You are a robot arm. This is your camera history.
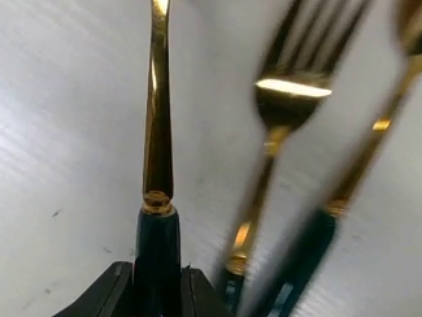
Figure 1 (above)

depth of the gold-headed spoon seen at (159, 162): 5.1 in
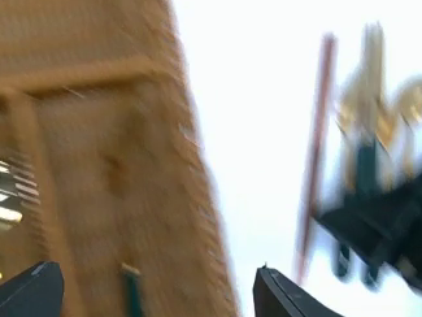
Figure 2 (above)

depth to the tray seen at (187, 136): 12.7 in
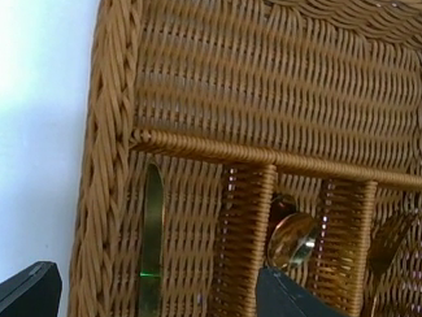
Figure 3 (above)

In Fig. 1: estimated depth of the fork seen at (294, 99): 6.8 in
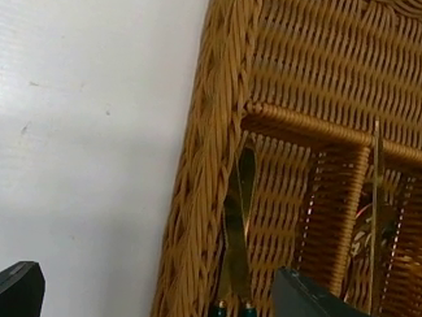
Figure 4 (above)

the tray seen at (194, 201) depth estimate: 11.1 in
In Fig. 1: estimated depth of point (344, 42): 6.6 in
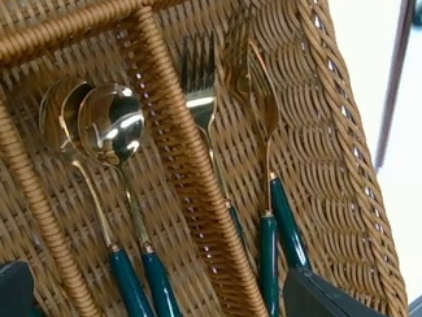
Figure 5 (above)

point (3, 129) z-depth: 8.8 in
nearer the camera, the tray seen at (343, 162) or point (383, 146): the tray seen at (343, 162)
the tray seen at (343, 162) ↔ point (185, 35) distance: 4.9 in
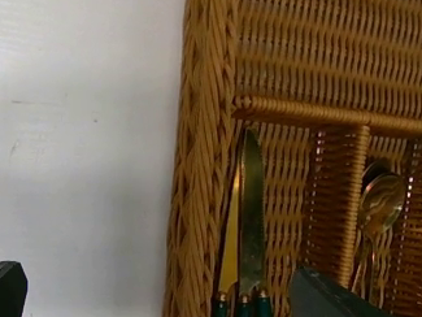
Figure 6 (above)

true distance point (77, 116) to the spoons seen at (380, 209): 8.6 in
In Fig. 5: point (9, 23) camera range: 10.7 in
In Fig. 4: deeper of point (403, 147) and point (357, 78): point (357, 78)
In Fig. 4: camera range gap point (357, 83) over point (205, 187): 4.5 in
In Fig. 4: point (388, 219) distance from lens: 15.2 in
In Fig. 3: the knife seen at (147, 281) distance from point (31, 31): 6.4 in
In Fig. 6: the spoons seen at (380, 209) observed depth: 14.4 in
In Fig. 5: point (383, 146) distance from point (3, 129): 11.6 in
